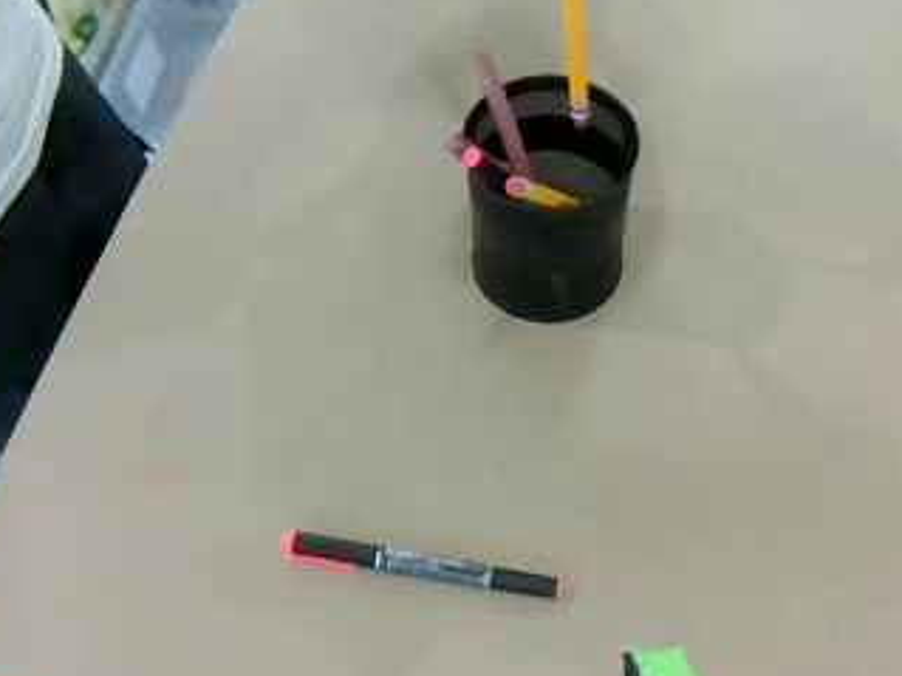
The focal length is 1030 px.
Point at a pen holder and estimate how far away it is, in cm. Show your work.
Location: (547, 264)
Edge pixels: (531, 317), (564, 79)
Apparent size = sqrt((564 - 531)^2 + (317 - 79)^2) = 240 px
Physical size: about 12.3 cm
Distance from the camera = focal length * physical size / apparent size = 1030 * 12.3 / 240 = 52.8 cm
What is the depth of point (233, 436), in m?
0.533
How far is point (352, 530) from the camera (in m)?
0.500
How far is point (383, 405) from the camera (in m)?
0.526
